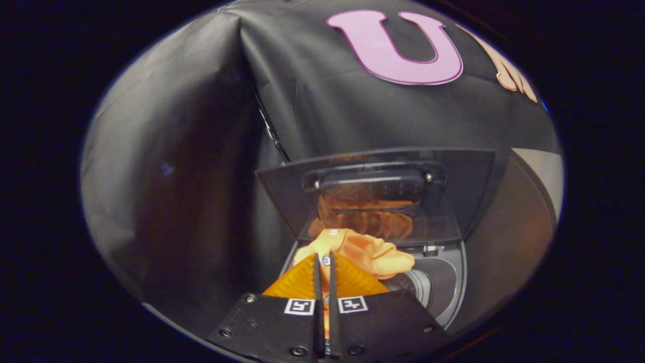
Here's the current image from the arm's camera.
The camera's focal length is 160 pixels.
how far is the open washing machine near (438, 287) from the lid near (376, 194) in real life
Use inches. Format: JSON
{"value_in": 9.7}

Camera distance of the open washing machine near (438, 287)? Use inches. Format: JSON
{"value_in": 7.6}

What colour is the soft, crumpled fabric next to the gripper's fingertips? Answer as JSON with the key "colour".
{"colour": "orange"}

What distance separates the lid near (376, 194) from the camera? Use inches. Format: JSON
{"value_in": 8.0}

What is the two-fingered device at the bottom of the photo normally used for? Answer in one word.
Gripping

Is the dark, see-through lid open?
Yes, the lid is open.

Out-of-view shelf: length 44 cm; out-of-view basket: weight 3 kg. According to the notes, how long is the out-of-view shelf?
The out-of-view shelf is 44 cm long.

